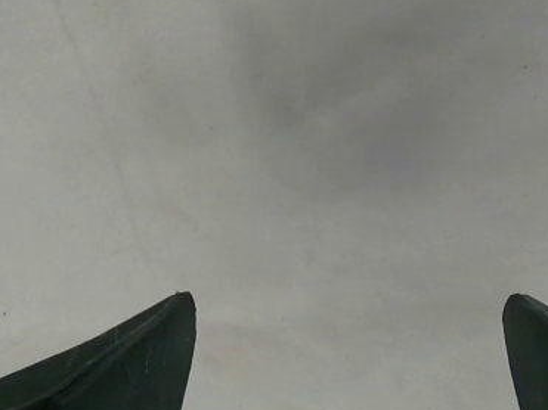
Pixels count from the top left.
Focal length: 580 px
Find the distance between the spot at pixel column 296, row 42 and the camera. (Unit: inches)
7.0 inches.
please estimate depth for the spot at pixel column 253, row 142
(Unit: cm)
19.5 centimetres.
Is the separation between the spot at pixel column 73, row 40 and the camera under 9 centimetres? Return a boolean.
False
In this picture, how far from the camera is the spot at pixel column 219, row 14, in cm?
17.6 centimetres.
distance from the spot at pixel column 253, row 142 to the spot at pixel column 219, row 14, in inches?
1.6 inches.
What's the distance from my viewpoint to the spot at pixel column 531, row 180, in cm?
18.5 centimetres.
